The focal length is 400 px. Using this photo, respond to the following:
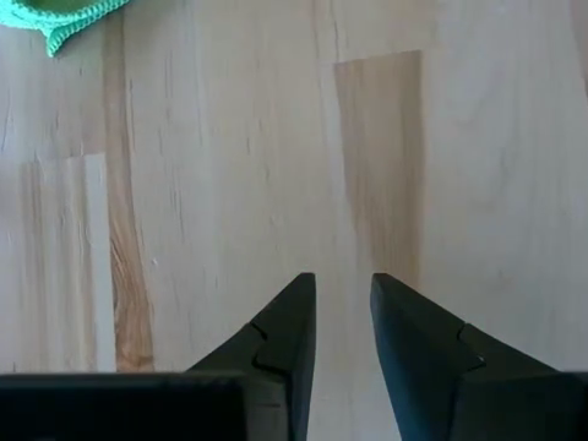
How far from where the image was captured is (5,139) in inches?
6.73

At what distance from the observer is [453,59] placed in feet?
0.44

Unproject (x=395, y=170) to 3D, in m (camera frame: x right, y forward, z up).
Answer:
(0.035, 0.136, 0.017)

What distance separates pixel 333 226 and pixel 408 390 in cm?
7.0

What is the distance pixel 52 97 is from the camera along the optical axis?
0.551ft

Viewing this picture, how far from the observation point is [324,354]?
0.14 m

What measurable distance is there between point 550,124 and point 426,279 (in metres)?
0.07

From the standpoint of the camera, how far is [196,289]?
147 millimetres

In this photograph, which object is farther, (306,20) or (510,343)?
(306,20)

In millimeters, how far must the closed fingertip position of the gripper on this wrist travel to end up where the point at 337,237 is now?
32

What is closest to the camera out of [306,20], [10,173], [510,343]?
[510,343]

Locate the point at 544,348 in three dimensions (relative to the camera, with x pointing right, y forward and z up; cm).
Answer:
(7.9, 12.0, -4.1)

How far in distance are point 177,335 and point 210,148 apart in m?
0.07

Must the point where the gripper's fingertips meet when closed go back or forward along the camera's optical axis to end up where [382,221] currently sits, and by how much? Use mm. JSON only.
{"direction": "forward", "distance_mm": 26}

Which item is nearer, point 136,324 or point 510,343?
point 510,343

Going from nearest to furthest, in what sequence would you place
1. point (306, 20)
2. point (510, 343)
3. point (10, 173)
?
point (510, 343)
point (306, 20)
point (10, 173)

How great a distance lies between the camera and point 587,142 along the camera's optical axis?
12.3cm

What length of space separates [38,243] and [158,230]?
0.05 metres

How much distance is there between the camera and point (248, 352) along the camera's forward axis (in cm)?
6.3

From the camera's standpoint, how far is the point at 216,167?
0.492 ft

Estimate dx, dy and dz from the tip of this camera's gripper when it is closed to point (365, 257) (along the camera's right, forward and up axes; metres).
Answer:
(0.009, 0.027, 0.007)

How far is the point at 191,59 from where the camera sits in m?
0.16

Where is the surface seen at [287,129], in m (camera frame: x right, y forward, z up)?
(-0.002, 0.146, 0.033)

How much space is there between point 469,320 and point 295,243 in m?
0.06

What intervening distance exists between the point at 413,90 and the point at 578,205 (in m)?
0.07

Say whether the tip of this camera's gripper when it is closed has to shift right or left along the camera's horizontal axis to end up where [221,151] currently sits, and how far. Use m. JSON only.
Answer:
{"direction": "left", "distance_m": 0.043}

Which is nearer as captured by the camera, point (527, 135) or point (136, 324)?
point (527, 135)
